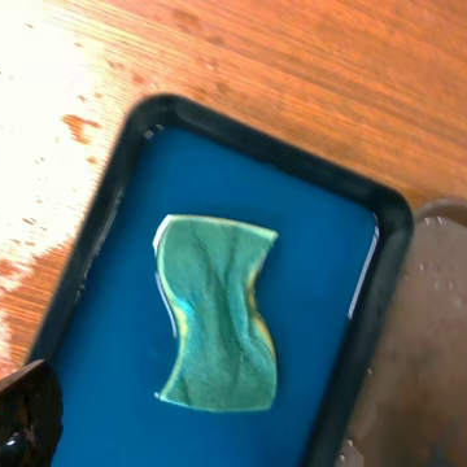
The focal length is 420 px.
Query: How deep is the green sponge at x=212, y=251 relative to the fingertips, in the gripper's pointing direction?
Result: The along-axis distance from the fingertips to the green sponge at x=212, y=251 works out to 14.8 cm.
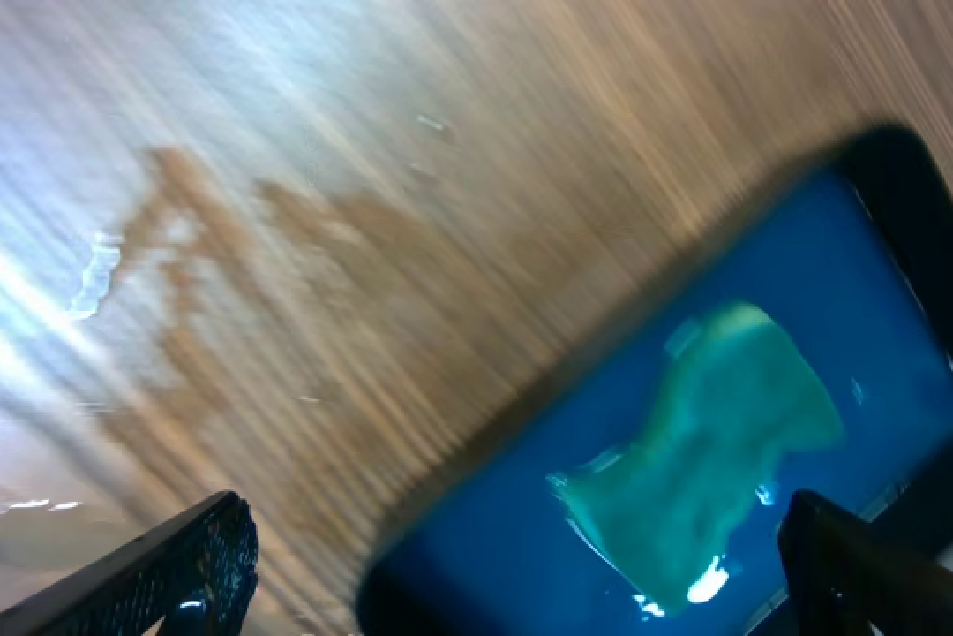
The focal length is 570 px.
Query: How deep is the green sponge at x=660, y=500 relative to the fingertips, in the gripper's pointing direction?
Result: The along-axis distance from the fingertips to the green sponge at x=660, y=500 works out to 10.2 cm.
